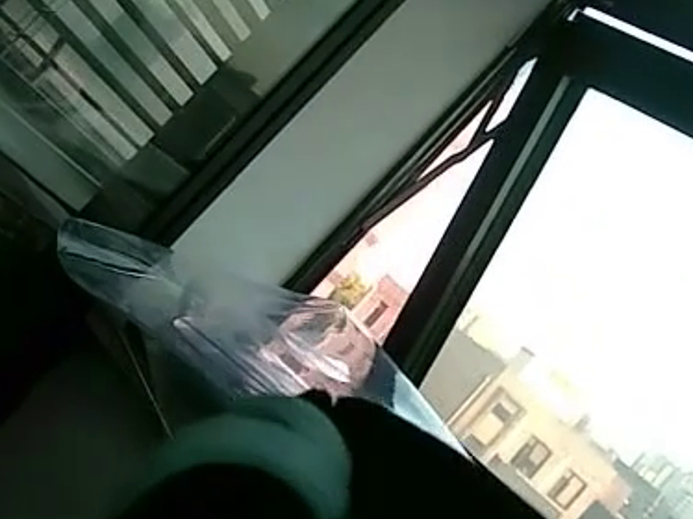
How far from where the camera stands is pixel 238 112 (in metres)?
0.685

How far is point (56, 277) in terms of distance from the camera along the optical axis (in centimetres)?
64.4

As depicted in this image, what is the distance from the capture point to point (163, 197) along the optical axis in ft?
2.160

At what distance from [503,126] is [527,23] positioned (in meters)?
0.112

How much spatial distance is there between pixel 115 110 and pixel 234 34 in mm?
119

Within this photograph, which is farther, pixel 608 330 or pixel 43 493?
pixel 608 330

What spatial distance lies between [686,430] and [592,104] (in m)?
0.369

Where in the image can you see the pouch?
(238, 325)

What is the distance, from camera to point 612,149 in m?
0.872

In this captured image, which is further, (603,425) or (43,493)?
(603,425)

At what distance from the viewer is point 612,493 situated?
74.6cm

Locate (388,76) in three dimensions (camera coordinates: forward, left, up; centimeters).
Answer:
(75.2, -3.8, 16.4)

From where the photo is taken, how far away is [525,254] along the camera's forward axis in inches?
34.48

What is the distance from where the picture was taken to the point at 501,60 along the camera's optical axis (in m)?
0.865

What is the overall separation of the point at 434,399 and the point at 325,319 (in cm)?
23.5

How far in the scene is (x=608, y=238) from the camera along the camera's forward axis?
0.837m

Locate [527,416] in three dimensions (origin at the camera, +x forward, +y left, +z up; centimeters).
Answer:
(81.2, -17.8, -15.5)
